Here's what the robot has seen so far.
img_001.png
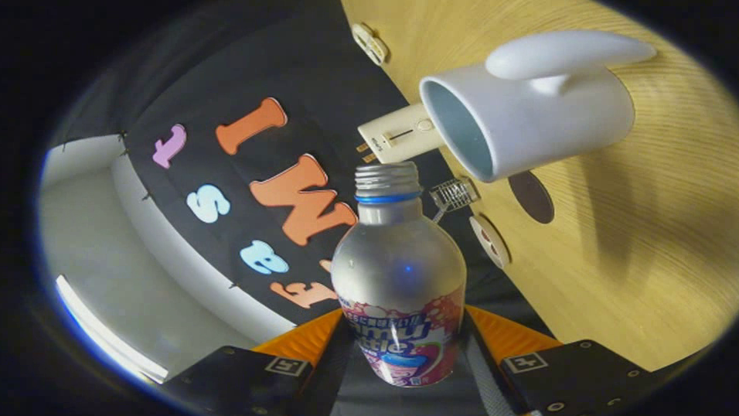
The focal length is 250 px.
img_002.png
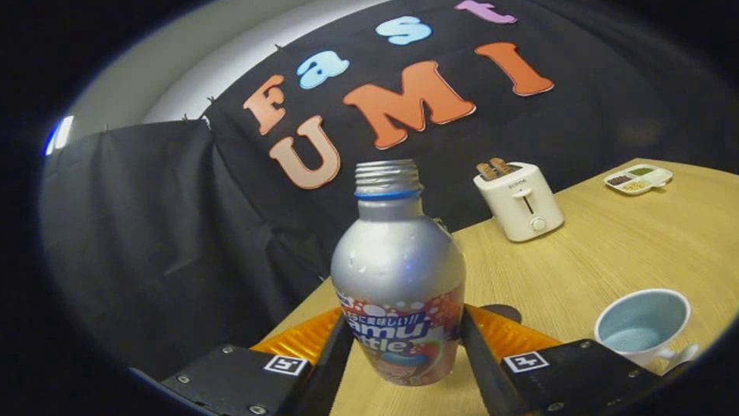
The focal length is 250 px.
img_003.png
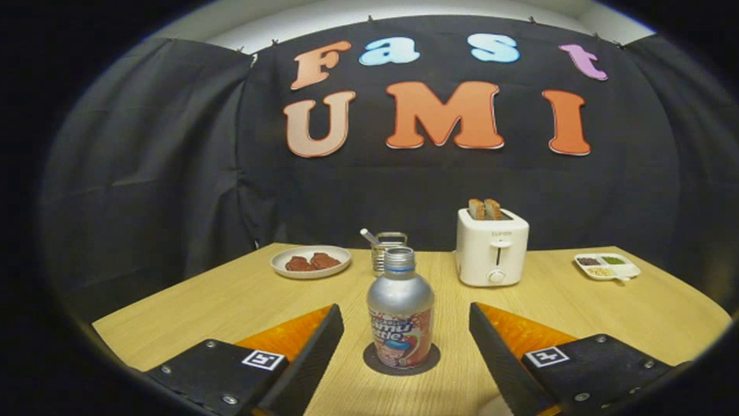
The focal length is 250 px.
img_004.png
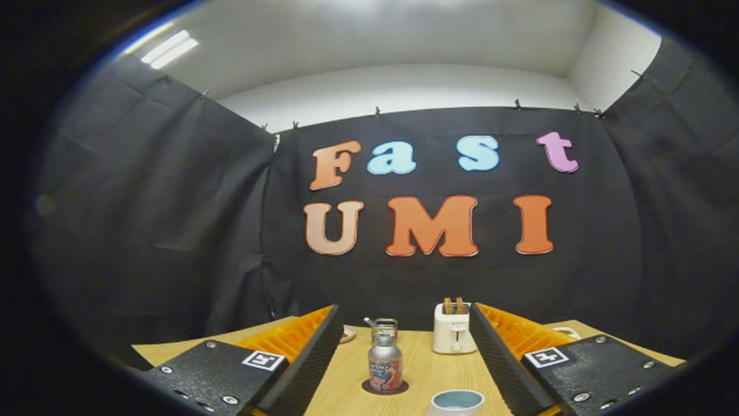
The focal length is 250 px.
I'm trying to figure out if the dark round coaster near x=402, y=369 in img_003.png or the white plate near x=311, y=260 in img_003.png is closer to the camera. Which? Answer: The dark round coaster.
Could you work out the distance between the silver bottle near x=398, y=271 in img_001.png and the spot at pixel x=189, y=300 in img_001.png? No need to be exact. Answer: 206 cm.
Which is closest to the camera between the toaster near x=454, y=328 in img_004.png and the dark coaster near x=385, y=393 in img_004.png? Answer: The dark coaster.
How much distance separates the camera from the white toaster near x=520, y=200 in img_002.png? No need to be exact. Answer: 42 cm.
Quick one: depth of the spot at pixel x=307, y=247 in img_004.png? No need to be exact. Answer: 121 cm.
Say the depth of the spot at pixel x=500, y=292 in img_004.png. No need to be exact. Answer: 82 cm.
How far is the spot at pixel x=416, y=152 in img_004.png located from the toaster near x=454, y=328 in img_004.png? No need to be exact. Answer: 85 cm.
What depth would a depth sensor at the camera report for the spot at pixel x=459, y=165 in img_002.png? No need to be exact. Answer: 78 cm.
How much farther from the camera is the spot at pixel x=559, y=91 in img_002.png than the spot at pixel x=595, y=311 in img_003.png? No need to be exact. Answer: 29 cm.
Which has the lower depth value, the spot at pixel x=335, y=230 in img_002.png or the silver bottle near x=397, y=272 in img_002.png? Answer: The silver bottle near x=397, y=272 in img_002.png.
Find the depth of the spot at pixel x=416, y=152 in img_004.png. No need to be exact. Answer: 111 cm.
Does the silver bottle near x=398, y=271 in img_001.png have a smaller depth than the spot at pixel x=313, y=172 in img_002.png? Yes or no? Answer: Yes.
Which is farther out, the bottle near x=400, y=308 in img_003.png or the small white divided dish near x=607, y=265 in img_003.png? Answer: The small white divided dish.
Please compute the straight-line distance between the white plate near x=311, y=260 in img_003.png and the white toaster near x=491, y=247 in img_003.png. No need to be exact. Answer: 47 cm.
